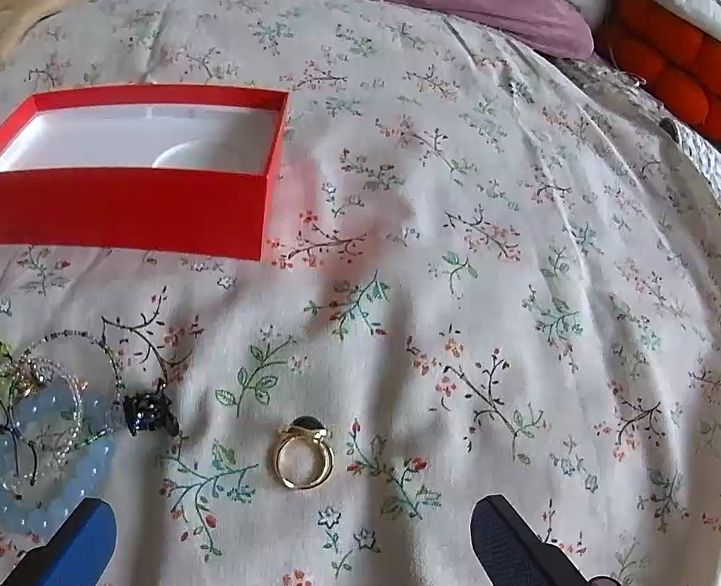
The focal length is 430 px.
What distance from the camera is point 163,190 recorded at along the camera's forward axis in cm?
18.0

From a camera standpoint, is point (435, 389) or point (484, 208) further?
point (484, 208)

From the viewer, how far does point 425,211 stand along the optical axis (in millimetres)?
269

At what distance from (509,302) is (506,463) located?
0.095 metres

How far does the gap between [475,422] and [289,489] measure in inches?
3.64

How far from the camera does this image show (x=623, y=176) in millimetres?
388

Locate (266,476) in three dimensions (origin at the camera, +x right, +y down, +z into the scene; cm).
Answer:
(-3.7, 7.4, 15.7)

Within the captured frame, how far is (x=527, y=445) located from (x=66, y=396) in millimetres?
219

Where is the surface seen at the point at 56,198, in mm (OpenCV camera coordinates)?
(-150, -57, 175)

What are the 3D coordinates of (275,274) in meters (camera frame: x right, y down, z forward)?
(-0.043, -0.010, 0.217)

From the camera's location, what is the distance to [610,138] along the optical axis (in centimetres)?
41.1

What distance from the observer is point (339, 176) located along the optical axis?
281 mm

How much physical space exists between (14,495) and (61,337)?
80 millimetres

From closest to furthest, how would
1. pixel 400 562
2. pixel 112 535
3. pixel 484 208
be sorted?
pixel 112 535
pixel 400 562
pixel 484 208

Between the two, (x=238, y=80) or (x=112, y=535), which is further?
(x=238, y=80)

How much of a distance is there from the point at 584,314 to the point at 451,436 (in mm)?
139

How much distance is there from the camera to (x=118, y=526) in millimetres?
127

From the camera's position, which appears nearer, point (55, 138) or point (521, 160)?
point (55, 138)

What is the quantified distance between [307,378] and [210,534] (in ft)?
0.261

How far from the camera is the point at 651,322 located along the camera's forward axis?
0.265 meters

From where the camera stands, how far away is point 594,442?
19.6 centimetres

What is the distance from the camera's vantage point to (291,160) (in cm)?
28.1

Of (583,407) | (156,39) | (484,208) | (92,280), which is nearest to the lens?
(92,280)
